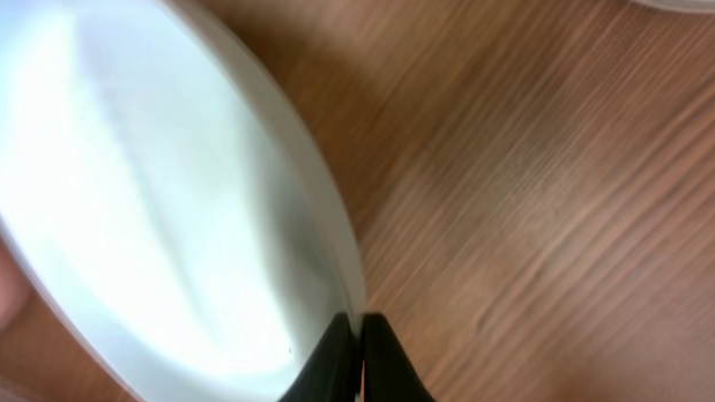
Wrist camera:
The picture puts the spot at (22,269) at a depth of 0.245 metres.
Relative to the camera, the spot at (514,175) sits at a depth of 0.194 metres.
The 3D distance between the spot at (401,228) and the spot at (22,269) comes to 0.251 metres.
Of the pair the spot at (401,228) and the spot at (470,54), the one farther out is the spot at (401,228).
Going straight from the spot at (470,54) to the spot at (568,230) covers 0.108 metres.
Measured from the camera, the spot at (343,45) is 0.178 metres away.
The camera sees the spot at (514,273) at a depth of 0.215 metres.
